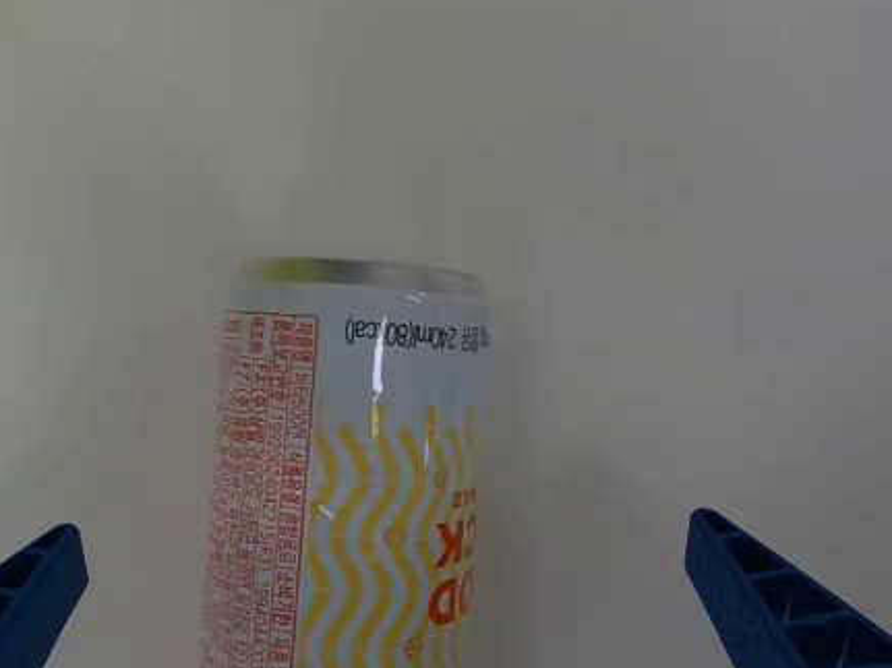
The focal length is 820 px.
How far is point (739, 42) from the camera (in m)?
0.182
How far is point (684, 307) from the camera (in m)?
0.180
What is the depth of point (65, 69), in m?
0.197
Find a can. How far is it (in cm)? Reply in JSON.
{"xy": [344, 617], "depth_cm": 13.8}
